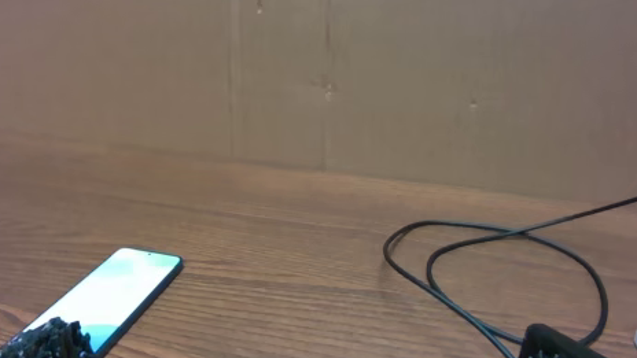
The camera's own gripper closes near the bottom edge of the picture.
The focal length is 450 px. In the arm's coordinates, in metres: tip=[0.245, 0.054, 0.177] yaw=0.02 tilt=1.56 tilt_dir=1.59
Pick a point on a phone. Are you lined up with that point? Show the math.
Phone: at (106, 302)
Spot straight below the gripper: below the picture
Gap right in the picture ≈ -0.170 m
Gap up in the picture ≈ 0.226 m
Picture right, in the arm's axes = (cos(yaw), sin(yaw)) = (cos(0.02), sin(0.02)) = (1.000, 0.020)
Picture up, in the arm's axes = (-sin(yaw), cos(yaw)) = (-0.020, 1.000)
Move = gap right * picture right + gap up * picture up = -0.170 * (1.000, 0.020) + 0.226 * (-0.020, 1.000) = (-0.175, 0.223) m
New position = tip + move = (0.245, 0.054) + (-0.175, 0.223) = (0.070, 0.277) m
Length of the move = sqrt((-0.175)^2 + 0.223^2) = 0.283 m
Lined up (within 0.02 m)? 0.283 >= 0.02, so no
